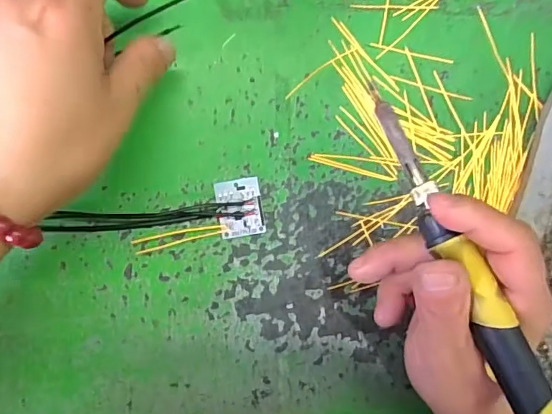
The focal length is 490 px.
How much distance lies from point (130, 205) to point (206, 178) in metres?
0.045

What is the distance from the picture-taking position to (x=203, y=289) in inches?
11.06

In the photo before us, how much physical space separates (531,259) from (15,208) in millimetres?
204

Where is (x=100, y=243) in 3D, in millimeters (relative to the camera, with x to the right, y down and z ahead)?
(-97, 21, 272)

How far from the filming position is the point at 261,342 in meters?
0.289

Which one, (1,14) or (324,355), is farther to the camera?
(324,355)

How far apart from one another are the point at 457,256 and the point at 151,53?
16.6cm

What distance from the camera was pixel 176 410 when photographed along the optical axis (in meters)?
0.284

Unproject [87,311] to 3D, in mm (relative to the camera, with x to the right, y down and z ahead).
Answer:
(-106, 58, 273)

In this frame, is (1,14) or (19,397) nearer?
(1,14)

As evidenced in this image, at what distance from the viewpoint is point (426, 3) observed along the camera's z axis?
28.7cm

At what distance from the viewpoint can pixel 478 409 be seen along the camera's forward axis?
231mm

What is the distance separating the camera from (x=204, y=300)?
281 mm

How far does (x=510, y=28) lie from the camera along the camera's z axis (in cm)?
29.7

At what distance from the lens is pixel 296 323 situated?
0.291m

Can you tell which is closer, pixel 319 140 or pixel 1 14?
pixel 1 14

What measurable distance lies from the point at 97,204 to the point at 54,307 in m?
0.062

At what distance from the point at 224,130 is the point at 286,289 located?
0.099 metres

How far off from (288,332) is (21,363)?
5.92 inches

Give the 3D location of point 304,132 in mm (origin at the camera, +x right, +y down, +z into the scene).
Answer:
(16, -43, 283)

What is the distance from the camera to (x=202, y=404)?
28.5 centimetres
